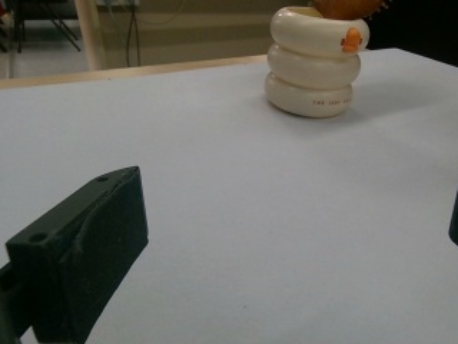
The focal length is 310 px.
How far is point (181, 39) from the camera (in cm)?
152.4
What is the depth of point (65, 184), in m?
0.218
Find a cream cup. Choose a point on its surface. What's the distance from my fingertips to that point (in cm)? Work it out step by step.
Where the fingertips would meet: at (292, 177), depth ≈ 11.2 cm
Cream cup: at (312, 35), depth ≈ 29.4 cm
Forward = object depth - fingertip depth = 29.4 - 11.2 = 18.2 cm
Right of the fingertips ≈ 3.6 cm
Down from the fingertips ≈ -13.2 cm
Straight-line distance = √(forward² + right² + down²) = √(18.2² + 3.6² + (-13.2)²) = 22.8 cm
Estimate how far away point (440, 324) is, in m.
0.156
